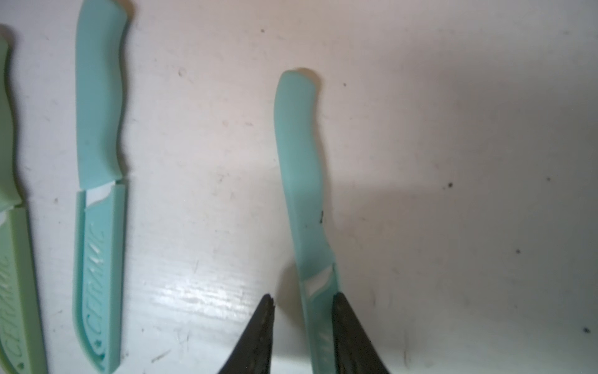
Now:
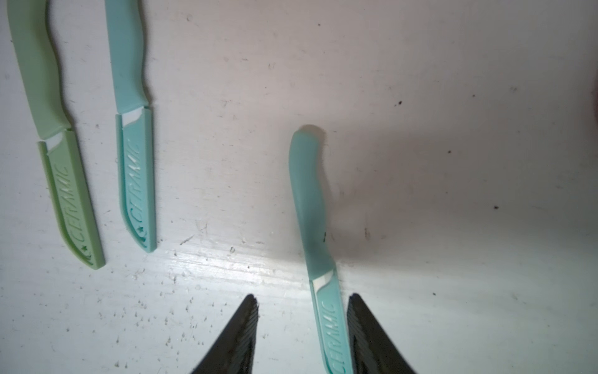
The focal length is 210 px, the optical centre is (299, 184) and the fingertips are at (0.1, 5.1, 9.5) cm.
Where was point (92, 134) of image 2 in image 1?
[49, 211]
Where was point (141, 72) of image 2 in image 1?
[117, 135]
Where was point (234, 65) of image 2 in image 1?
[236, 130]
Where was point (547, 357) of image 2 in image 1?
out of view
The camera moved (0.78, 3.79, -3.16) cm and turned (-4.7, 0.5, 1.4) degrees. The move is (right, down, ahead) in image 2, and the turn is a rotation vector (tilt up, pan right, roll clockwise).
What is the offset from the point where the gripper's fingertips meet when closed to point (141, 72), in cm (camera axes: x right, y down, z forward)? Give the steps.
Match in image 1: (117, 135)
Lens distortion: small, but non-square pixels can throw off triangulation
Depth by eye: about 13.3 cm
Right of the camera: about -10.0 cm
Down from the camera: about -6.7 cm
Offset = (right, down, depth) - fingertips = (-10.0, -6.7, 13.3) - (0.1, 5.1, 9.5) = (-10.1, -11.8, 3.8) cm
Between the fingers? no
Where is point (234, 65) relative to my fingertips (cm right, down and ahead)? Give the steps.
Match in image 1: (236, 130)
Lens distortion: small, but non-square pixels can throw off triangulation
Depth by eye: about 13.2 cm
Right of the camera: about -4.1 cm
Down from the camera: about -7.0 cm
Offset = (right, down, depth) - fingertips = (-4.1, -7.0, 13.2) - (0.1, 5.1, 9.5) = (-4.2, -12.1, 3.7) cm
Between the fingers? no
